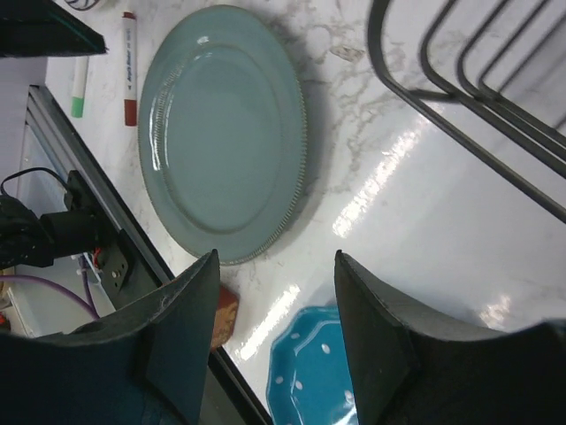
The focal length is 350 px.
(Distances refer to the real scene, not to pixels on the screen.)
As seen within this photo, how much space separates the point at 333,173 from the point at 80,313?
21.82 inches

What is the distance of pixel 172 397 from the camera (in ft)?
0.275

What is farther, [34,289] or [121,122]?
[34,289]

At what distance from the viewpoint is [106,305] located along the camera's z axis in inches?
20.47

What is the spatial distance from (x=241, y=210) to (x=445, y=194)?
0.169 metres

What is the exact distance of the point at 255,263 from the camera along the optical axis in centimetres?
31.8

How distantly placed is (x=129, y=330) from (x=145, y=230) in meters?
0.384

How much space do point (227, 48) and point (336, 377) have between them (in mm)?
280

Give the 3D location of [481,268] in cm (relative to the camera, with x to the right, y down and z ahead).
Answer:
(11.8, 3.3, 20.2)

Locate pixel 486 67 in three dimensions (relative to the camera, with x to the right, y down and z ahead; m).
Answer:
(0.111, -0.079, 0.185)

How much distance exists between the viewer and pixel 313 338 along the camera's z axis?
270 millimetres

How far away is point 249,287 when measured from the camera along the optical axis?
32.7 centimetres

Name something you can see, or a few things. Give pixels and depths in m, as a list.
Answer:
- blue plate [309, 372]: 0.282 m
- grey-green plate [225, 132]: 0.317 m

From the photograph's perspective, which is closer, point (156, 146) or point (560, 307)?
point (560, 307)

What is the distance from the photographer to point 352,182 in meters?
0.246

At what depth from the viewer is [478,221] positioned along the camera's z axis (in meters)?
0.199

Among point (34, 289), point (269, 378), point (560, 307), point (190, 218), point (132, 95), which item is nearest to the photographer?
point (560, 307)

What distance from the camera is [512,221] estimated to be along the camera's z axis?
0.619 ft
